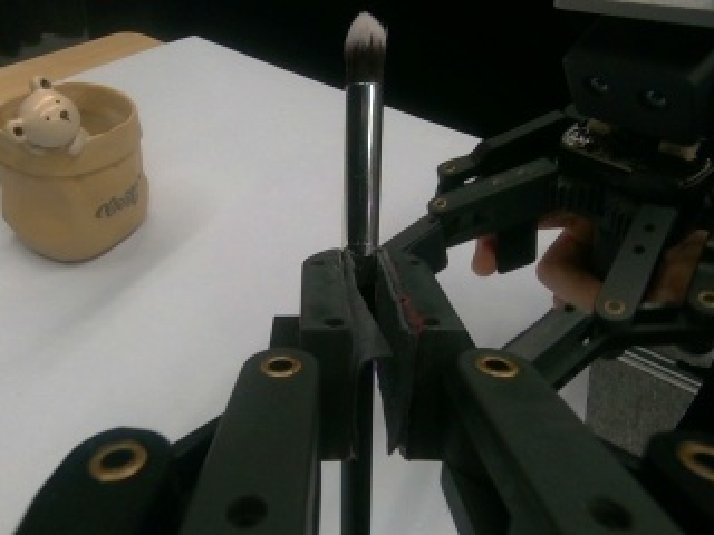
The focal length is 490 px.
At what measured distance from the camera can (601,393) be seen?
1157mm

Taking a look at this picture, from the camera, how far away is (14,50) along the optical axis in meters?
1.803

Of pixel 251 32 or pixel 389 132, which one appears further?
pixel 251 32

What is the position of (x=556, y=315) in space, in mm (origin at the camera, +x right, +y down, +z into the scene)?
(58, 14, 146)

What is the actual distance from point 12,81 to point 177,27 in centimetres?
57.7

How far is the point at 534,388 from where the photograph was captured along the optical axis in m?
0.067

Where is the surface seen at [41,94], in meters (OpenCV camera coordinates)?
(-0.150, -0.083, 0.217)

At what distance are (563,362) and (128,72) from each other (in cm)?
49.7

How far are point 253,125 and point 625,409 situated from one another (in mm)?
1078

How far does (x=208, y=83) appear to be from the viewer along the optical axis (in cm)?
49.2

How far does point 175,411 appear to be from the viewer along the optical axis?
22.6 cm

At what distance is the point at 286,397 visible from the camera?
0.063m

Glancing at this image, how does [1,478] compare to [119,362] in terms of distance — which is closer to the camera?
[1,478]

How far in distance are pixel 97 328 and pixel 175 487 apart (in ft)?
0.747

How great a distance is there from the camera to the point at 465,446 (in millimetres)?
72

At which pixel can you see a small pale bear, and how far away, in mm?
(45, 114), 214 mm

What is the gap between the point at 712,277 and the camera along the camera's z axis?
144 mm

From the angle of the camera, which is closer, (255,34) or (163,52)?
(163,52)
